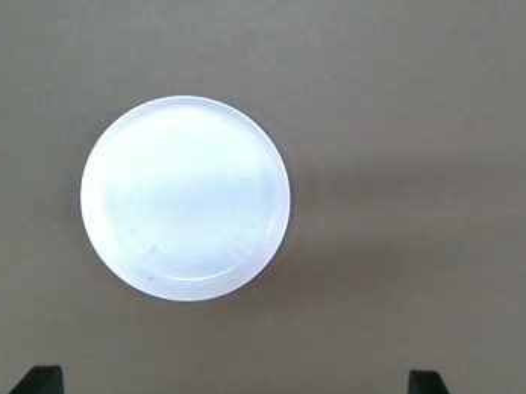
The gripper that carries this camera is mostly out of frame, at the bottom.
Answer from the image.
Judging by eye, the white plate @ (x=187, y=182) is 53.5 cm from the camera.
The alignment correction needed for the white plate @ (x=187, y=182) in the end effector's frame is 7.0 cm to the left and 0.6 cm up.
